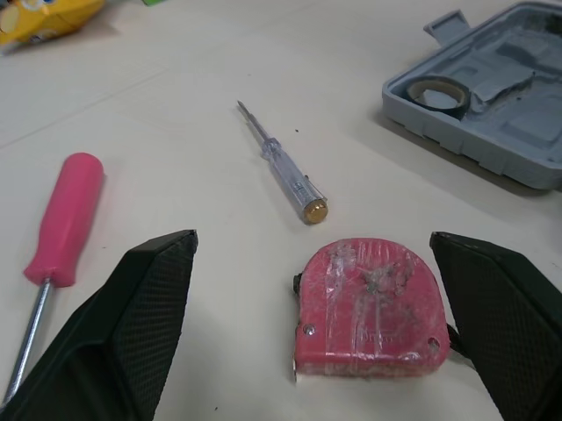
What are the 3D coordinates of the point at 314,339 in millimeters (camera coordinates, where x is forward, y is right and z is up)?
(124, 10, -46)

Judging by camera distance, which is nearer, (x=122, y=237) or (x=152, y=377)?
(x=152, y=377)

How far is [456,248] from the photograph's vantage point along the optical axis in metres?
0.088

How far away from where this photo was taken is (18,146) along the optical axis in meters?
0.240

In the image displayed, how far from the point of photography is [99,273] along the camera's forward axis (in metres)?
0.164

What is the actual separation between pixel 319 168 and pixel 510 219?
100mm

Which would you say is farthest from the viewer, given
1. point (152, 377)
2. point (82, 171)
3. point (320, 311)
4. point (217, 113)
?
point (217, 113)

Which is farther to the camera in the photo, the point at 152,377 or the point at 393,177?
the point at 393,177

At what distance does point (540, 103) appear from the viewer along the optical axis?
218 millimetres

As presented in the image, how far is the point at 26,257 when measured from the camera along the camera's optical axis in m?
0.174

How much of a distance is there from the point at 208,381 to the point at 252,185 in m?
0.105

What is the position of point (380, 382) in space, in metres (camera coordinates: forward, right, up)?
(0.124, 0.034, -0.062)

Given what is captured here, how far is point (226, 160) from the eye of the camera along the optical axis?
0.700ft

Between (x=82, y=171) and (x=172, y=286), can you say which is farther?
(x=82, y=171)

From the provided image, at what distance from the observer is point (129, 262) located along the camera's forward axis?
0.073 meters

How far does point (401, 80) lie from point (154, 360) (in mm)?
228

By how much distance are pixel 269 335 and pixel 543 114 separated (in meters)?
0.210

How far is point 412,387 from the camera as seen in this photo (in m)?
0.123

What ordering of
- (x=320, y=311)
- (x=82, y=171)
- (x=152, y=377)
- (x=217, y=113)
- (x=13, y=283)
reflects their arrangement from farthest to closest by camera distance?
1. (x=217, y=113)
2. (x=82, y=171)
3. (x=13, y=283)
4. (x=320, y=311)
5. (x=152, y=377)

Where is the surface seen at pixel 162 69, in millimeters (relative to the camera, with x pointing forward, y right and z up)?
(304, -110, 126)

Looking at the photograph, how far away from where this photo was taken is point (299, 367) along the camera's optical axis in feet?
0.404

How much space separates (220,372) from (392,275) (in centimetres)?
7.6

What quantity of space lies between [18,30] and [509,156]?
467 millimetres
